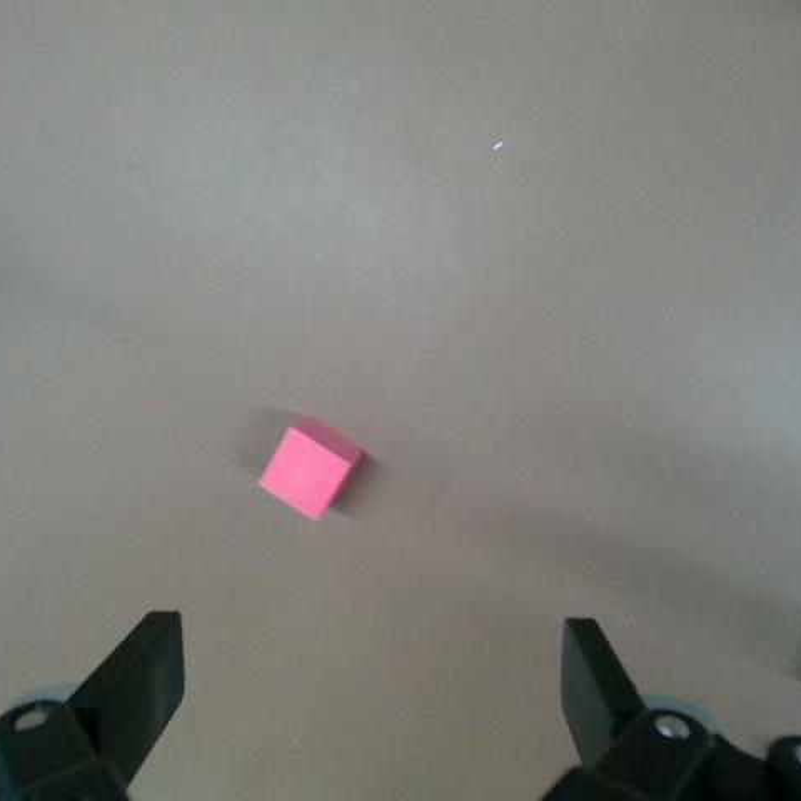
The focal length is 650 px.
- Does aligning the hand with the pink block at x=306, y=471 involve moving right?
- no
- Along the direction of approach, how far does the pink block at x=306, y=471 lie ahead of the tips? A rough figure will do.
- 375 mm
